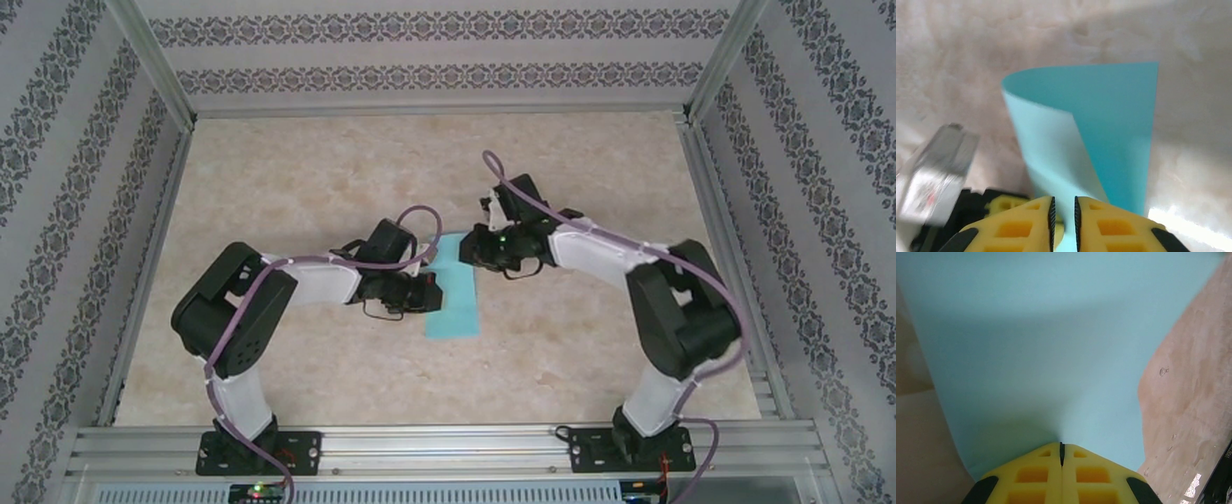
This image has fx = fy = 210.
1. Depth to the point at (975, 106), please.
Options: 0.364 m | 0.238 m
0.238 m
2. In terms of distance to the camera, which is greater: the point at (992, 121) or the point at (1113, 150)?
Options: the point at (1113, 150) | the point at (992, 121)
the point at (992, 121)
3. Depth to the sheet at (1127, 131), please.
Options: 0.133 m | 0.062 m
0.133 m
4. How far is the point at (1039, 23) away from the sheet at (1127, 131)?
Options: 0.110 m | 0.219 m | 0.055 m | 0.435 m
0.110 m
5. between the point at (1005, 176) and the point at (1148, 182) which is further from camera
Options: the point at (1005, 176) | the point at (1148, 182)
the point at (1005, 176)
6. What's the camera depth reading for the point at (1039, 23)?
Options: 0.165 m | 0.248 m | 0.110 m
0.165 m
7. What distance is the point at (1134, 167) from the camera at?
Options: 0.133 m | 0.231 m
0.133 m
